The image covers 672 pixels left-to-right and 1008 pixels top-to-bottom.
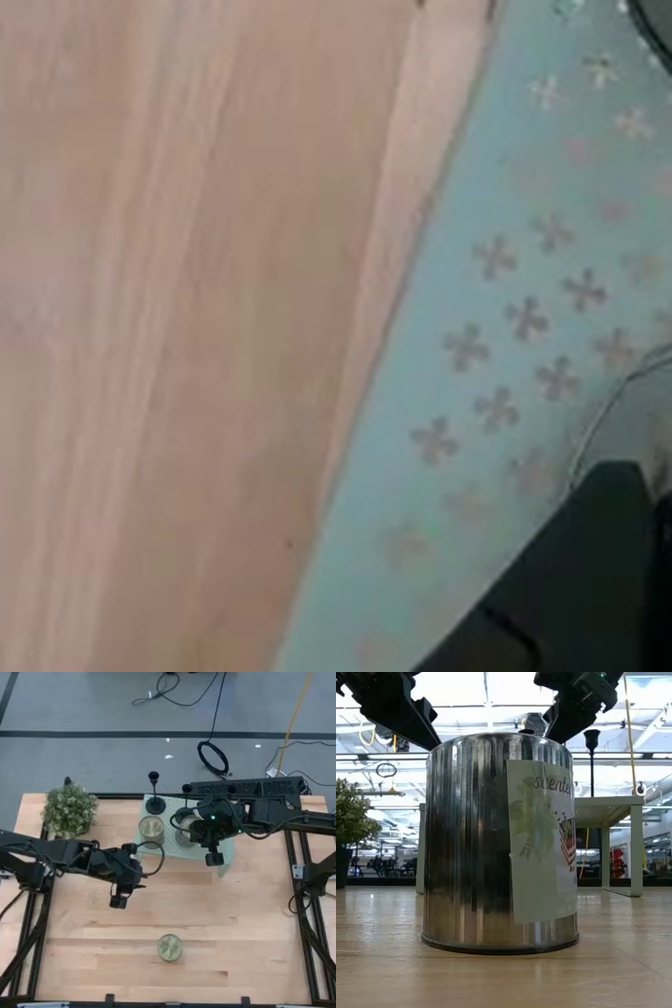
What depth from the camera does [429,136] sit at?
345mm

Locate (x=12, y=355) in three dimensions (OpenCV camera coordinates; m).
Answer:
(-0.081, 0.005, 0.323)

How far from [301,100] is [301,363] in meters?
0.08

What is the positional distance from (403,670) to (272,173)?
0.19m

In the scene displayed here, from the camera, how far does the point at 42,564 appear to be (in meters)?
0.31

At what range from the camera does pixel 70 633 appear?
308mm

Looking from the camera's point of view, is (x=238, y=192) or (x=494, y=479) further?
(x=238, y=192)

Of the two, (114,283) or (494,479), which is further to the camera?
(114,283)

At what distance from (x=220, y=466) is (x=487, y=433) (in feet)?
0.47

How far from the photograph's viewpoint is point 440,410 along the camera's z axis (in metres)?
0.19

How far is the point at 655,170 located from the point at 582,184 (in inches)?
0.53

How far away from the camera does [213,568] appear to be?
0.31 metres

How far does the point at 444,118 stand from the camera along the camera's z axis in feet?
1.14

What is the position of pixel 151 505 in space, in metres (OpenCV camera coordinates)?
(-0.045, 0.043, 0.316)

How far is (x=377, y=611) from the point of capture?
179mm

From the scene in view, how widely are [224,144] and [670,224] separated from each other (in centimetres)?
17.2

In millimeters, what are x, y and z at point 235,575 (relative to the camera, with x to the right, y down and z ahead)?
(-24, 61, 313)

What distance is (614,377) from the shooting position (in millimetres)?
189

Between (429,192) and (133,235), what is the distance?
0.08 meters

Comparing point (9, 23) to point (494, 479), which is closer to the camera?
point (494, 479)

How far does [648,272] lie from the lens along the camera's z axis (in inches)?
7.62
